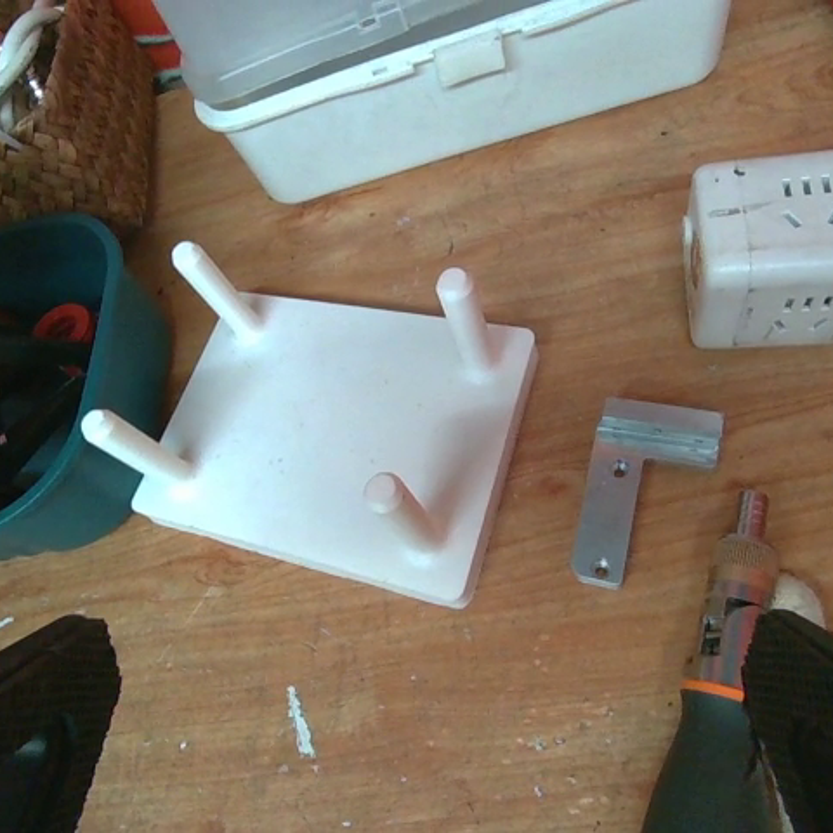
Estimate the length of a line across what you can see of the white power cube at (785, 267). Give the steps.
True size ~ 7.1 cm
Opposite edges: (774, 157), (793, 344)
Size in the image = sqrt((793 - 774)**2 + (344 - 157)**2) = 188 px
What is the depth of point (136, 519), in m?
0.318
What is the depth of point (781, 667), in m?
0.086
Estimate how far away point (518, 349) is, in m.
0.289
